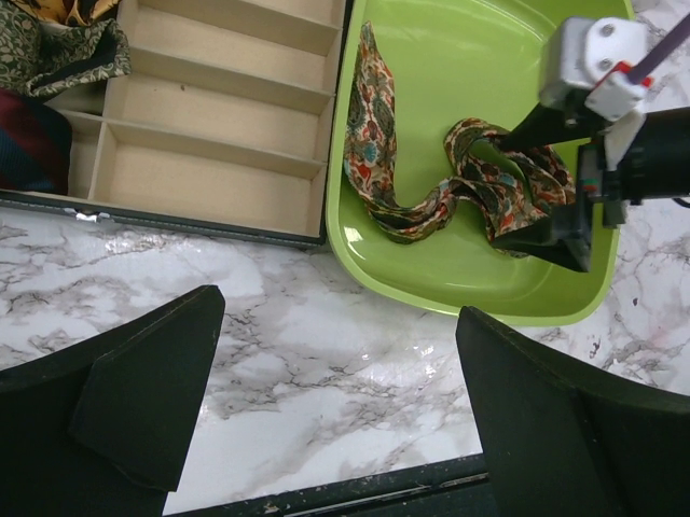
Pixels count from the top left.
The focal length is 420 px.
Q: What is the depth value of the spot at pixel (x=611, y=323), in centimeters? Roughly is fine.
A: The camera is 48 cm from the spot at pixel (x=611, y=323).
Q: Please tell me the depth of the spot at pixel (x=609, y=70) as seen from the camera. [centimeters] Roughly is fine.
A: 20 cm from the camera.
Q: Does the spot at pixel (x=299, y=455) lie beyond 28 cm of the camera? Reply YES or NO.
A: YES
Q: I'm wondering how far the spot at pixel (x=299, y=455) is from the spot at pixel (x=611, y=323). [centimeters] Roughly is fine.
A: My estimate is 38 cm.
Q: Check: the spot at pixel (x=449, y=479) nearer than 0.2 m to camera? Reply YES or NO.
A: NO
